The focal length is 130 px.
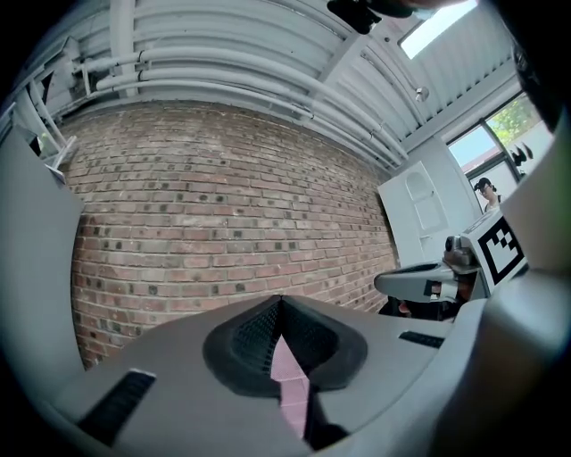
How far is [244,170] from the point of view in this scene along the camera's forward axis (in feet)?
2.368

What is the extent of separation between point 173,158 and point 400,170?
306.0cm

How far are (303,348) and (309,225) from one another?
738 mm

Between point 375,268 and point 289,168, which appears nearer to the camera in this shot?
point 289,168

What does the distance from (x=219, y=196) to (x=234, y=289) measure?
1.436ft

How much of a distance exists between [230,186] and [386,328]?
2.430 ft

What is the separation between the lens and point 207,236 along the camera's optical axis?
1.764ft

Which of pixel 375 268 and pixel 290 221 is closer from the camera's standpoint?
pixel 290 221

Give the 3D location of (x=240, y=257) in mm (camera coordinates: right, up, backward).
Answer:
(-197, -126, -573)

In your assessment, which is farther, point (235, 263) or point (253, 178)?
point (253, 178)

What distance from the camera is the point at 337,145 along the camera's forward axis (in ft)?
4.569

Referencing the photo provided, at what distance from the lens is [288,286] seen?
0.625m

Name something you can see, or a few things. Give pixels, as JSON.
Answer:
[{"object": "organizer", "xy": [290, 385]}]

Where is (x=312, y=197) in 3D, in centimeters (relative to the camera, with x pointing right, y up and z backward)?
(18.7, 21.2, -88.5)

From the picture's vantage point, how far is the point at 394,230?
1.162 m

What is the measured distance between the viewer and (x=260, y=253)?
619 millimetres

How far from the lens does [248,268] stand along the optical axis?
573 millimetres

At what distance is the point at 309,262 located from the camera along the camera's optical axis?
0.716m
